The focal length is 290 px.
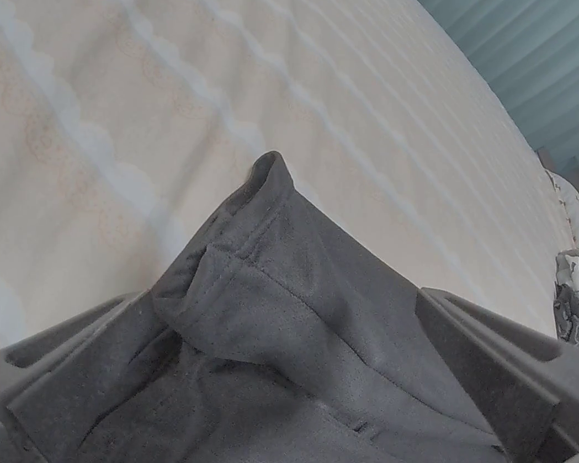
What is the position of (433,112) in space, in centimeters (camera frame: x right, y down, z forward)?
(22.2, -17.0, 38.0)

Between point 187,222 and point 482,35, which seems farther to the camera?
point 482,35

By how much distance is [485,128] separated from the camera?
56.6cm

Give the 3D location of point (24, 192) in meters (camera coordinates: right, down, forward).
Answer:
(-0.112, -0.009, 0.093)

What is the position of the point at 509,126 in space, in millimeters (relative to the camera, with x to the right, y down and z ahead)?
(824, -340, 850)

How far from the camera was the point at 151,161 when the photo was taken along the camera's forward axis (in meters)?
0.132

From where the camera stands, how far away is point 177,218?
134 mm

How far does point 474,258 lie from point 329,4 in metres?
0.380

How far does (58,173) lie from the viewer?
0.104 metres

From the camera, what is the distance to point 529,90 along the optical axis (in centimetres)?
109.8

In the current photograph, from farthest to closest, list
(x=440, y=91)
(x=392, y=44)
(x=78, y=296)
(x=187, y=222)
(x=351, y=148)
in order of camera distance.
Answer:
(x=440, y=91) → (x=392, y=44) → (x=351, y=148) → (x=187, y=222) → (x=78, y=296)

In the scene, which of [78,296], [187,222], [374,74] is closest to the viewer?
[78,296]

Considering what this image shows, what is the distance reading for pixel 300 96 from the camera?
0.697ft

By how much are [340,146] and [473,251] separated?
8.63 inches

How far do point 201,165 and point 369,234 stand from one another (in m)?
0.129

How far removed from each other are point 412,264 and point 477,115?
55.8 cm

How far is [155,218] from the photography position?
0.418 ft

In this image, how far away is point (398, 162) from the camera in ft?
0.874

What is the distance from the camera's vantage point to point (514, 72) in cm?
107.0

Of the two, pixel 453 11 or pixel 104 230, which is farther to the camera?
pixel 453 11

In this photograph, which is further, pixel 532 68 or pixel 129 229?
pixel 532 68

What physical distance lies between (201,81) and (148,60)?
37 millimetres

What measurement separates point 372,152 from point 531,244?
1.655ft
